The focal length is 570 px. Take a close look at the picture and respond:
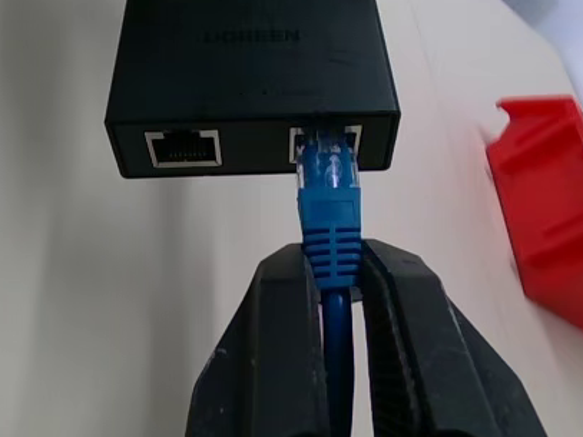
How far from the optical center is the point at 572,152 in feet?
1.25

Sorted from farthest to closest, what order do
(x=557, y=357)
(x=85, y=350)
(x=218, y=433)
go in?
(x=557, y=357)
(x=85, y=350)
(x=218, y=433)

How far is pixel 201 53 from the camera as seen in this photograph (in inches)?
4.68

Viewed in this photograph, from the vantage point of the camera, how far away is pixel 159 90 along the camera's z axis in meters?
0.11

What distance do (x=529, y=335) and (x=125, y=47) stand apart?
0.32 meters

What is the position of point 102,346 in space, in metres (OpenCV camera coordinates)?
(-0.055, 0.037, 0.164)

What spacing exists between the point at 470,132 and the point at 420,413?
0.43m

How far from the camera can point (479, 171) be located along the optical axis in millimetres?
438

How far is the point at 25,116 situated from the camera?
18.4 cm

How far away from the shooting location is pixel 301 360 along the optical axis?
0.215 ft

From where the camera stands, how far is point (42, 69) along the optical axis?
0.20 m

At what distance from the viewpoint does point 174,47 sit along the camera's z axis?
4.69 inches

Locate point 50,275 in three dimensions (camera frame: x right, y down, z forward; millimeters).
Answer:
(-70, 17, 164)

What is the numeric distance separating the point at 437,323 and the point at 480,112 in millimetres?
469

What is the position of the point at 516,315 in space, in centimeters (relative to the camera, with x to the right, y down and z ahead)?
(14.2, 6.1, 35.9)

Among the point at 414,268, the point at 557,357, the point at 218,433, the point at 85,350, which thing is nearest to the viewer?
the point at 218,433

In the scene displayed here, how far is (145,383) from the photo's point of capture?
167 millimetres

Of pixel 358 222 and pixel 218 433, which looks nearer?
pixel 218 433

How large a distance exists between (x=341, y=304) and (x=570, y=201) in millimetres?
321

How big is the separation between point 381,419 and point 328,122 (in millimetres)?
60

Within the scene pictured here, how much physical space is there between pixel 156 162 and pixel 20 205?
7.3 cm

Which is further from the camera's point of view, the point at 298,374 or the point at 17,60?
the point at 17,60

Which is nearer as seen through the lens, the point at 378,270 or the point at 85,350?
the point at 378,270
